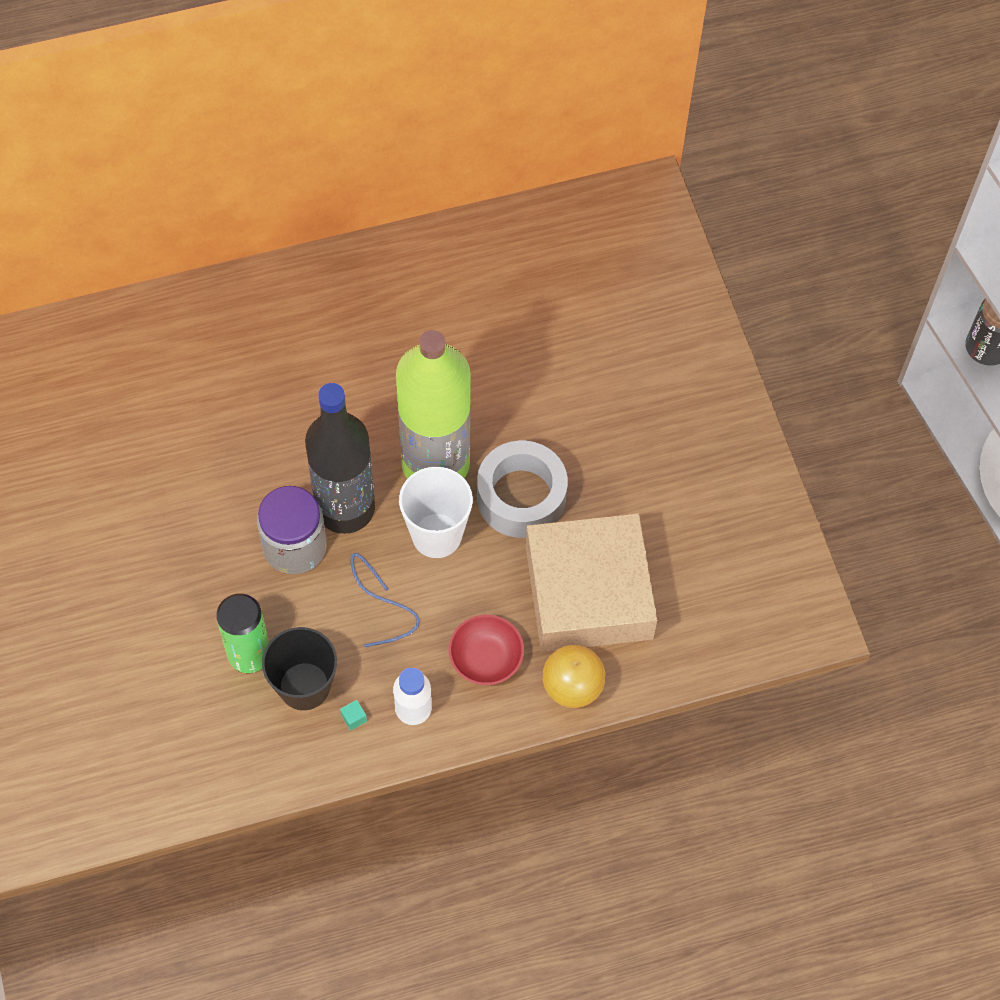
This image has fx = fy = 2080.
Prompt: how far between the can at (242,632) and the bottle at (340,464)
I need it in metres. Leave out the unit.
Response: 0.23

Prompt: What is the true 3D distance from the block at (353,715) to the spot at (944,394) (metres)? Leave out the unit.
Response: 1.39

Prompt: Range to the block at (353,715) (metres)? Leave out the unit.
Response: 2.50

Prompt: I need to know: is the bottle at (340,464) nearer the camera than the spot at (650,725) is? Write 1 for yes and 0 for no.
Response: 1

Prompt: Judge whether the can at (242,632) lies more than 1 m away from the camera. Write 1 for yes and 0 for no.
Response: 1

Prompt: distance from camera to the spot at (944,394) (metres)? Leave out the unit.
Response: 3.45

